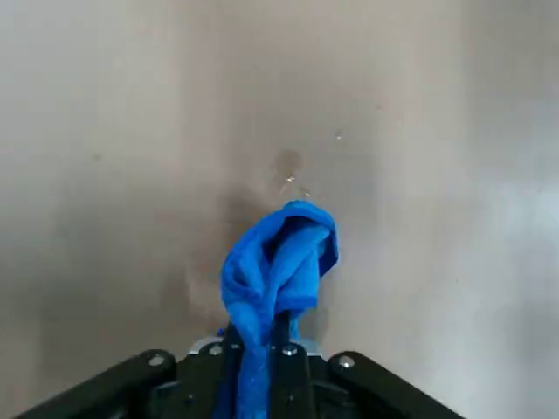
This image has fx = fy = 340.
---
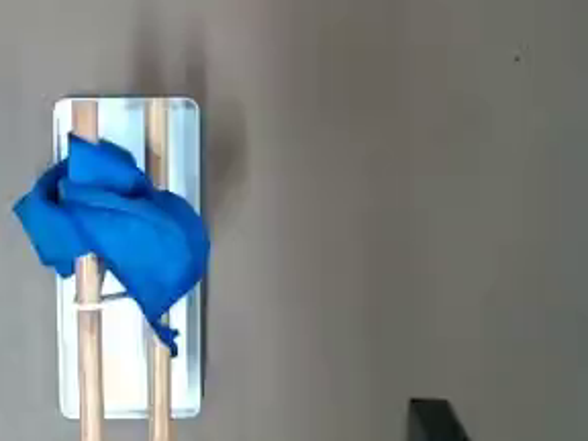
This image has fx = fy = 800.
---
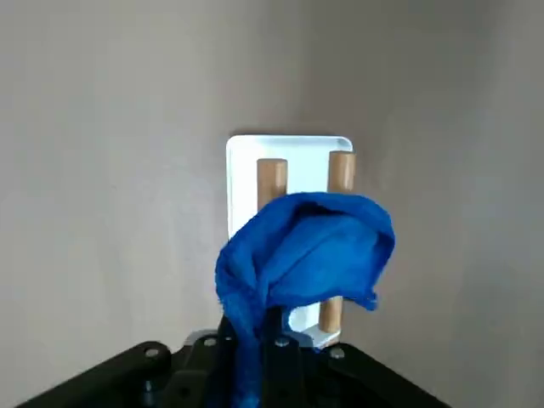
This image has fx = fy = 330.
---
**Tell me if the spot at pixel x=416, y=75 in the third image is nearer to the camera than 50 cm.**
Yes

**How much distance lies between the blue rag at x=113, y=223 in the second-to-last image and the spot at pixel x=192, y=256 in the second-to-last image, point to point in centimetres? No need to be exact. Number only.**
6

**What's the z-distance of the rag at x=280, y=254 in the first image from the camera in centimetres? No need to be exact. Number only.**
14

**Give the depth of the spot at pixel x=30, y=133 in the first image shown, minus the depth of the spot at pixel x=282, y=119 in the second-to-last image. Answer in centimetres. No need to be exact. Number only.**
-42

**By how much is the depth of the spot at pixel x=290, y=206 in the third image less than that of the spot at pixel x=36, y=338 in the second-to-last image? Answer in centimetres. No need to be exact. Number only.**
45

